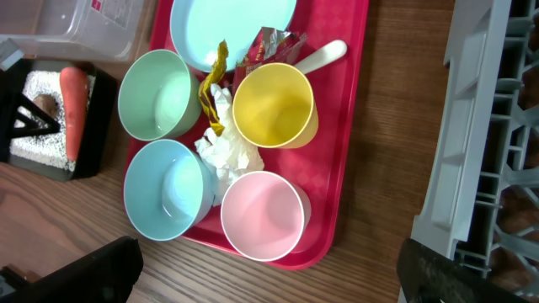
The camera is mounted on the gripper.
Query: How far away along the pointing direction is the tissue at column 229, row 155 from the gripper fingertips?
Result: About 19.1 cm.
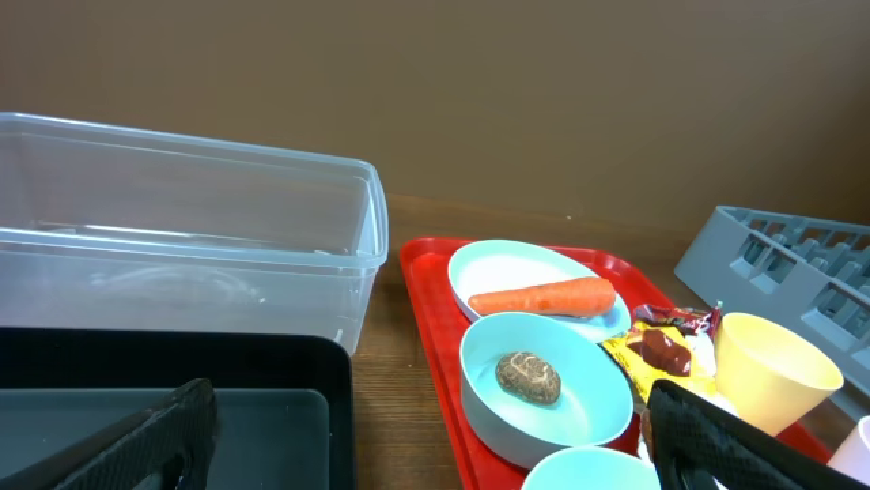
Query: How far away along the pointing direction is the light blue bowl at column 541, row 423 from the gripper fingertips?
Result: About 15.5 cm.
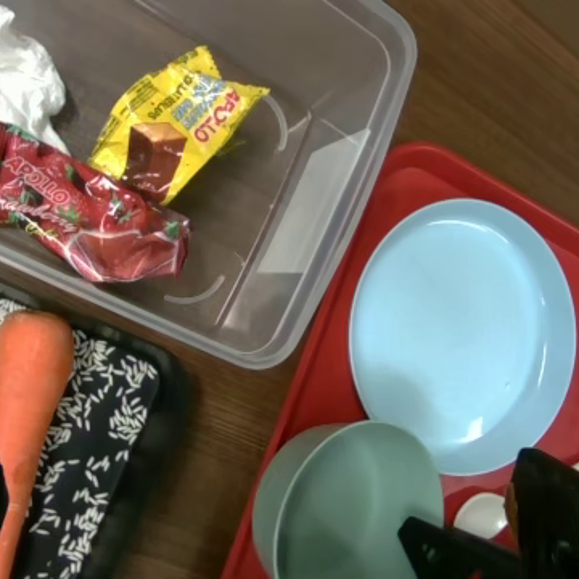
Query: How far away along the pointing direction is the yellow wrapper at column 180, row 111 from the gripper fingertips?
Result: About 22.0 cm.
